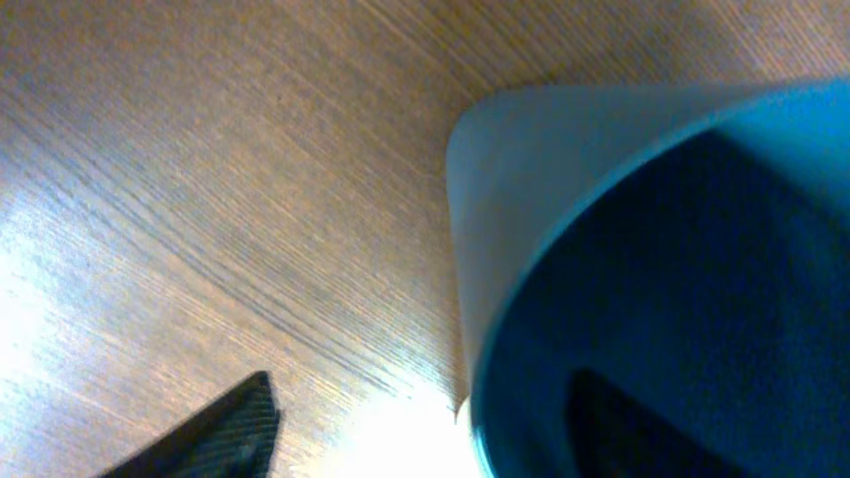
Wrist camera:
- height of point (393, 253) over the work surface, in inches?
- Roughly 0.0 in
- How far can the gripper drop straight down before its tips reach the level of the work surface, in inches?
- Roughly 5.6 in
